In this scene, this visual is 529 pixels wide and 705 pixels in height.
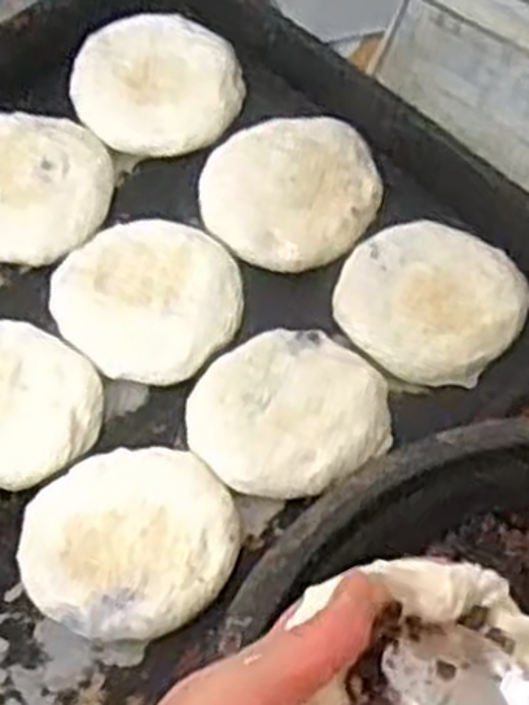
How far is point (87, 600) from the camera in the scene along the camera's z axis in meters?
0.55

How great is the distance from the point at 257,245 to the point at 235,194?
0.04m

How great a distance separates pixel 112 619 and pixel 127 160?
0.32 meters

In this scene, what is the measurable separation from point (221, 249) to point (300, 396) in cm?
11.7

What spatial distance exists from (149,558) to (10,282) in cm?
21.6

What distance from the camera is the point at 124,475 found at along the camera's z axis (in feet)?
1.92

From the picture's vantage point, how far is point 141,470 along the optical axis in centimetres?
58.6

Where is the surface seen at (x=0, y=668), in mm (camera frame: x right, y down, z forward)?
(-134, 161, 549)

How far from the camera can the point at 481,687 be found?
369 millimetres

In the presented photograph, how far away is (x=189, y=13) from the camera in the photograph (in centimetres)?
78.6

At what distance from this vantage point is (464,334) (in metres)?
0.62

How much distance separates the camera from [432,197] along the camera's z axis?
27.43 inches

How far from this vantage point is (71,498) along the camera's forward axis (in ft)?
1.90

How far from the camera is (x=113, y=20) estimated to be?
0.77 metres

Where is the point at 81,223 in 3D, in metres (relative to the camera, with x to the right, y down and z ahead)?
(-0.111, -0.077, 0.686)

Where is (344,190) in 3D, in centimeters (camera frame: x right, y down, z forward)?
(4.9, -9.7, 68.4)
